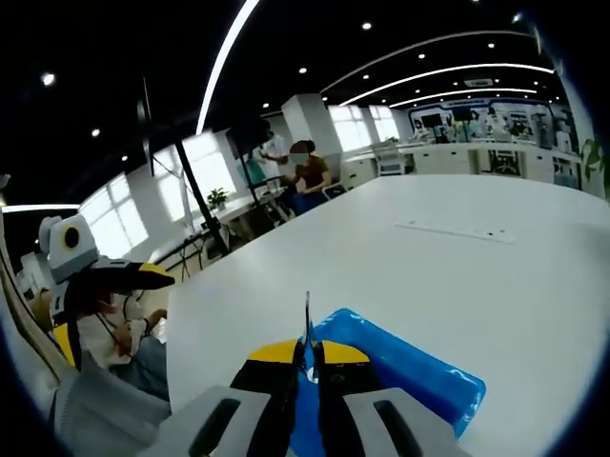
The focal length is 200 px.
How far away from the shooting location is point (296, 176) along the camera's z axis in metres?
2.117

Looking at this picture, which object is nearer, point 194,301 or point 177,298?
point 194,301

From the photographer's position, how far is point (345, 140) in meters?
4.356

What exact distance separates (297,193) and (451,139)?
12.959ft

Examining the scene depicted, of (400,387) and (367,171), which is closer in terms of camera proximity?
(400,387)

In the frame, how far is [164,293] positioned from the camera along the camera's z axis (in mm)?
2575

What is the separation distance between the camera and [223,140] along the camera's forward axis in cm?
369.5

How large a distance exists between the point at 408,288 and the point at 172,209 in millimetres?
4327

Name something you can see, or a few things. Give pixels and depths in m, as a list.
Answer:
- container [411,377]: 0.134 m
- socket strip [457,231]: 0.333 m

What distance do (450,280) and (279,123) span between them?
496.7 centimetres

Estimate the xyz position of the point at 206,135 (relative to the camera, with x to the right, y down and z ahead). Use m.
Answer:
(-2.160, -2.284, 3.473)

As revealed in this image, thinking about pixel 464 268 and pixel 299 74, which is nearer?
pixel 464 268

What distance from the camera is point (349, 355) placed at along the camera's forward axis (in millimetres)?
84

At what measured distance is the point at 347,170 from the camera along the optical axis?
10.333 feet

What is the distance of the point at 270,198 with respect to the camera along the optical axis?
83.47 inches

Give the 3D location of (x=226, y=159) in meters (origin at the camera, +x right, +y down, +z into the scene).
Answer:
(-1.737, -1.778, 3.810)

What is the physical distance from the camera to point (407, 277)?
0.928 feet

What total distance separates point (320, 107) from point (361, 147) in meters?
1.596
